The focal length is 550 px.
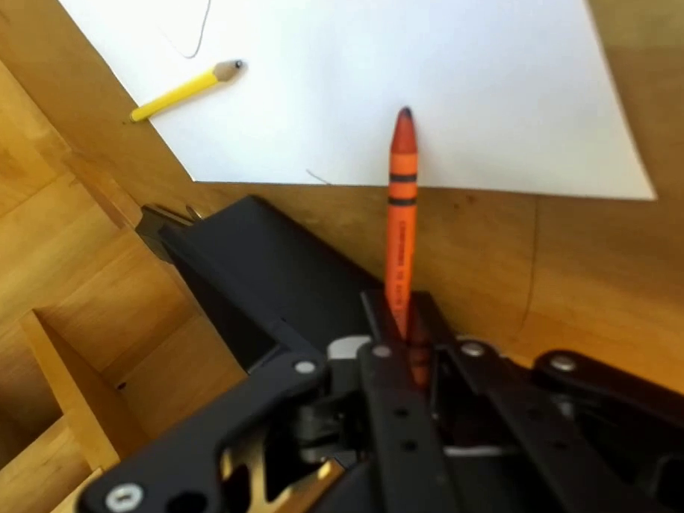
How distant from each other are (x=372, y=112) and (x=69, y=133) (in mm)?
510

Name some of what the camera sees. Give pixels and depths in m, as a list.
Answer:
- yellow pencil (184,94): 0.239 m

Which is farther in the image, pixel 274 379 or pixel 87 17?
pixel 87 17

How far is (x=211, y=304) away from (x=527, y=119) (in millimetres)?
230

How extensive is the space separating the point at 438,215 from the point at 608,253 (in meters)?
0.052

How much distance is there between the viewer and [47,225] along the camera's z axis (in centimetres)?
62.4

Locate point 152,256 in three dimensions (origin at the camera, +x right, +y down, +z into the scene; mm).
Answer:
(-213, 0, 601)

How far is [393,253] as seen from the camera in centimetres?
15.4

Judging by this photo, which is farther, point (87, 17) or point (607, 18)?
point (87, 17)

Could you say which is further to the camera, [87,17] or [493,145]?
[87,17]

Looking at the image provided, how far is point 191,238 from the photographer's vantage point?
0.241 m

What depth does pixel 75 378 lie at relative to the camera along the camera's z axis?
425 millimetres

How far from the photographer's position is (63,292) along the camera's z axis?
0.552m

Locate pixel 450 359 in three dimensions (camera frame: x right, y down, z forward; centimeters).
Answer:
(2.5, 2.4, 12.8)

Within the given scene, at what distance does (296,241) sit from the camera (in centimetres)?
24.5

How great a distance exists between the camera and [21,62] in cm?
49.2

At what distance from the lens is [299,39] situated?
160mm

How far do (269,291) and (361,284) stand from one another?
0.038m
